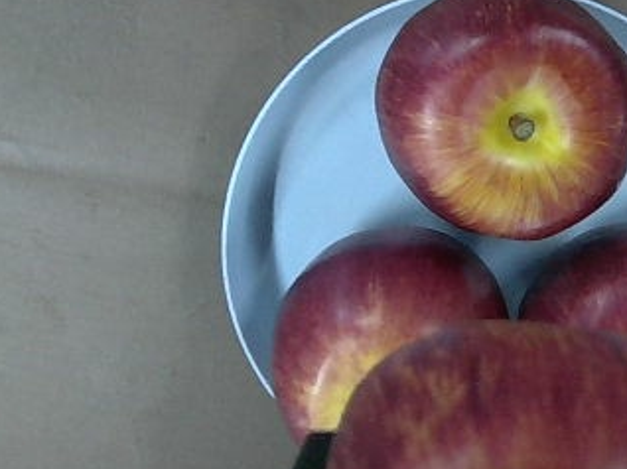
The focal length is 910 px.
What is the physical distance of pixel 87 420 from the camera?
368 mm

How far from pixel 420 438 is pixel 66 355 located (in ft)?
0.886

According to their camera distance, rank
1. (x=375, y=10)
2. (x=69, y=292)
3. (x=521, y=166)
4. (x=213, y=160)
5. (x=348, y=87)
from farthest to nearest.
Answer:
1. (x=69, y=292)
2. (x=213, y=160)
3. (x=348, y=87)
4. (x=375, y=10)
5. (x=521, y=166)

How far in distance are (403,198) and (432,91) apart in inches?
3.16

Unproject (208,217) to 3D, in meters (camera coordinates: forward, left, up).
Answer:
(0.339, 0.038, 0.006)

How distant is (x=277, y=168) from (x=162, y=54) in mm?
57

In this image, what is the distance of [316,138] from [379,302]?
7.4 cm

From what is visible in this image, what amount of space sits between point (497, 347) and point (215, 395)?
0.248 metres

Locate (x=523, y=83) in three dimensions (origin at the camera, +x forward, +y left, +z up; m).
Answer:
(0.239, -0.056, 0.040)

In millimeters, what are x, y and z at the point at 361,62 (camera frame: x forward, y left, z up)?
(304, -16, 58)

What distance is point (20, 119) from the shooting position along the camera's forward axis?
0.338 m

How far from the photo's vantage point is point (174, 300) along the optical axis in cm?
35.0

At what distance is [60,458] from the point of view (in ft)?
1.226

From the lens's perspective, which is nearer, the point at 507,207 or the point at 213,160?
the point at 507,207

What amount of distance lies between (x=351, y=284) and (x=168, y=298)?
9.7cm

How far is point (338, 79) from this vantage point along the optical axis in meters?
0.309

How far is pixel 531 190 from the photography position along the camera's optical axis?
246mm

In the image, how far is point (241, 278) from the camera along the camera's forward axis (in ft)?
1.075

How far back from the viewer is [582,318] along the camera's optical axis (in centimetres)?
26.1

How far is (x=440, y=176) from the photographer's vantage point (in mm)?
250

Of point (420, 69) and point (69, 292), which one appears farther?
point (69, 292)

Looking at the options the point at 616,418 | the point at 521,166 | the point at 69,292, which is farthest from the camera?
the point at 69,292
